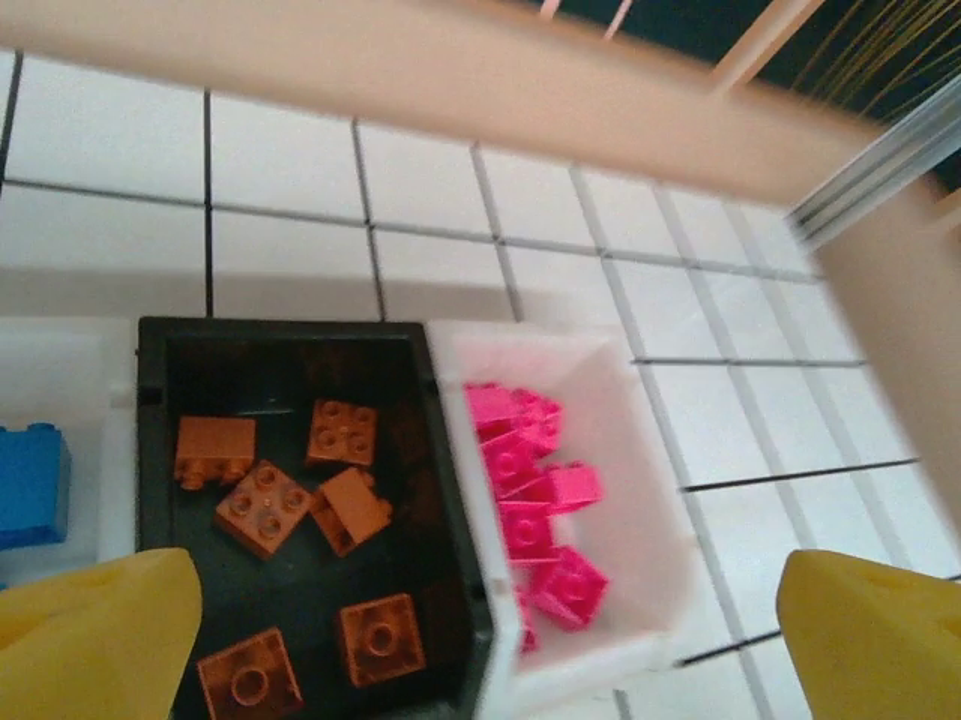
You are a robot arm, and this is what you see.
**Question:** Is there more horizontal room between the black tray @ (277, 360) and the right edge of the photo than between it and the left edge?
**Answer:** yes

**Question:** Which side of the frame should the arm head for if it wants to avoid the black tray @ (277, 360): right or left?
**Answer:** right

